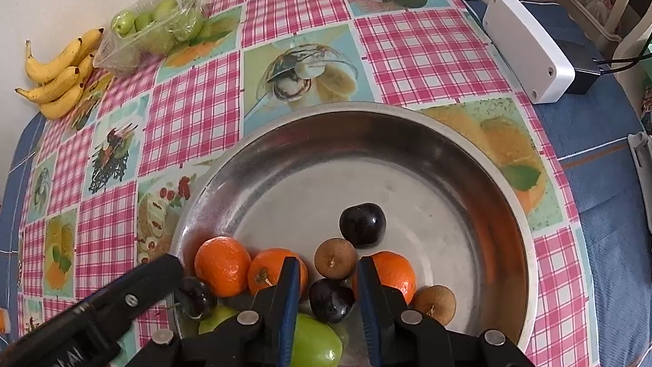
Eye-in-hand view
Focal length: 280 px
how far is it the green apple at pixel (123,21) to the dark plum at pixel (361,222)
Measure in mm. Going straight from the green apple at pixel (123,21) to the dark plum at pixel (361,222) covers 457 millimeters.
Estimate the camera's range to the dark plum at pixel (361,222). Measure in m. Relative to the camera, the dark plum at pixel (361,222) sits at a depth of 0.161 meters.
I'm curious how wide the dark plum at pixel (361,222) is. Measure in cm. The real width of the dark plum at pixel (361,222) is roughly 2.8 centimeters.
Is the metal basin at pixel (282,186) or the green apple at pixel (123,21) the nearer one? Between the metal basin at pixel (282,186) and the green apple at pixel (123,21), the one that comes first in depth is the metal basin.
